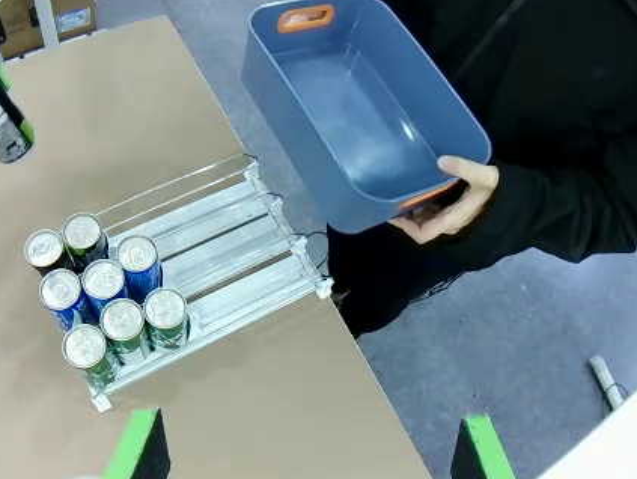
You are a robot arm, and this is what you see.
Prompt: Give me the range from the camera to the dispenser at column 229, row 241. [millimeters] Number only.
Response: 816

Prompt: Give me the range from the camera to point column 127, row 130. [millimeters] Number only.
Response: 870

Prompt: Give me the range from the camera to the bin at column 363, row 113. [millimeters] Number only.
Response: 695

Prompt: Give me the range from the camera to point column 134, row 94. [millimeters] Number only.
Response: 906

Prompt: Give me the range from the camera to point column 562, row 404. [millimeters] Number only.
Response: 1813

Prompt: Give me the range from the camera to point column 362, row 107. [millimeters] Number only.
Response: 698

